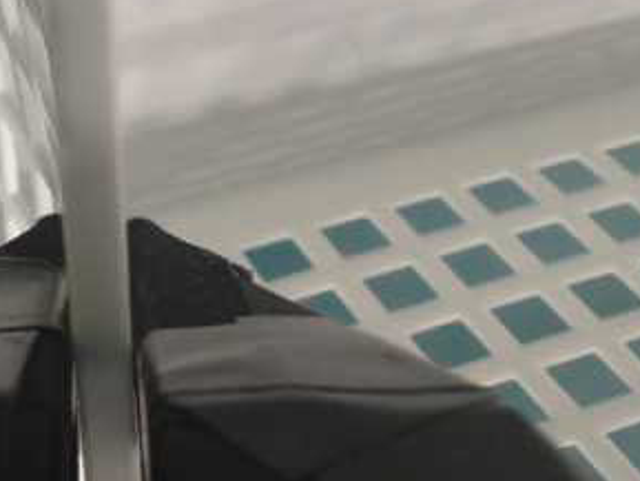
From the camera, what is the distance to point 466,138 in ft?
0.953

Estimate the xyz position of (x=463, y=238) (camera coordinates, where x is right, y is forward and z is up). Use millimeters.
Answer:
(26, 268, 0)

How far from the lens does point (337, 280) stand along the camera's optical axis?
0.846 feet

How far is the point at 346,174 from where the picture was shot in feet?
0.918

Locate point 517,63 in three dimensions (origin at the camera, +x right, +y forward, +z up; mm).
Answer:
(39, 291, 36)

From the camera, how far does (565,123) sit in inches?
11.65

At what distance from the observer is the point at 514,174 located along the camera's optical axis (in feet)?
0.929

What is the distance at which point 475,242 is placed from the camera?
0.268 m

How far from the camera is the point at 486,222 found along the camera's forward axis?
0.272 m

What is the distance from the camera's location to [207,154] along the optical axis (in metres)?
0.267

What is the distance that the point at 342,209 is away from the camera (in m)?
0.273
